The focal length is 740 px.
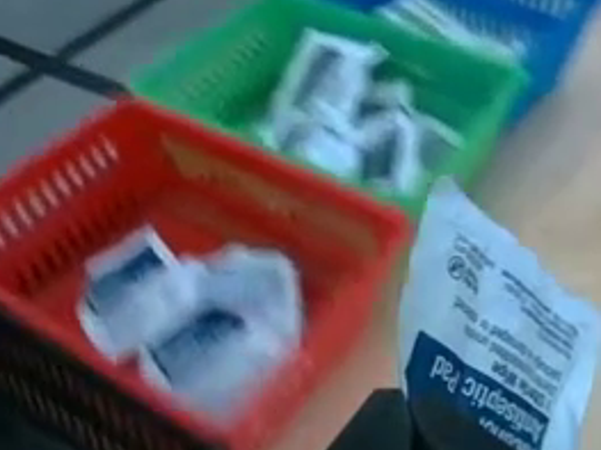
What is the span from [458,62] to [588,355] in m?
0.251

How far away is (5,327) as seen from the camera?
0.835 feet

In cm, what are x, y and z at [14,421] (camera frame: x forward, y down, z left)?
(27.9, 7.5, 10.8)

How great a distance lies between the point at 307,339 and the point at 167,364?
67 millimetres

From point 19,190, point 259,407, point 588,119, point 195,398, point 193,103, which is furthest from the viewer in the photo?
point 588,119

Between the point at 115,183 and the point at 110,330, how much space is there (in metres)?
0.075

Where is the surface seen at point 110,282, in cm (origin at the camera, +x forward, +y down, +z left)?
(31.8, 2.5, 8.0)

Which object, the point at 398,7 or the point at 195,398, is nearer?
the point at 195,398

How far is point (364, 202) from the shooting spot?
28.0 cm

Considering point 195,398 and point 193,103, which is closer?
point 195,398

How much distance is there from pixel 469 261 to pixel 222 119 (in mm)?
294

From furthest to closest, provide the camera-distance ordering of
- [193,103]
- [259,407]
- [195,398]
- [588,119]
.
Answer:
[588,119] > [193,103] > [195,398] > [259,407]

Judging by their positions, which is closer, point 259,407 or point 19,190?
point 259,407

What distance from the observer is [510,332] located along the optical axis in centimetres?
11.9

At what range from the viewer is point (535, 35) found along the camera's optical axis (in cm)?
43.4

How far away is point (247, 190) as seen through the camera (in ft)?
1.047

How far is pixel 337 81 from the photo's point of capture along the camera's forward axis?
1.234 ft

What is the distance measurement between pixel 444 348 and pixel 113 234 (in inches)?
10.23

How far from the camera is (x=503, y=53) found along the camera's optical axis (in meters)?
0.412

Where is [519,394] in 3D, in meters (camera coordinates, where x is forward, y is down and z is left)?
(0.118, 0.028, -0.036)

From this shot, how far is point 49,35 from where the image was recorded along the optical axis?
91.97 inches

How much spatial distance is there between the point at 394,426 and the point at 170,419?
14.0 cm

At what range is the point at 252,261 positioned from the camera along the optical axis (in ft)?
1.007
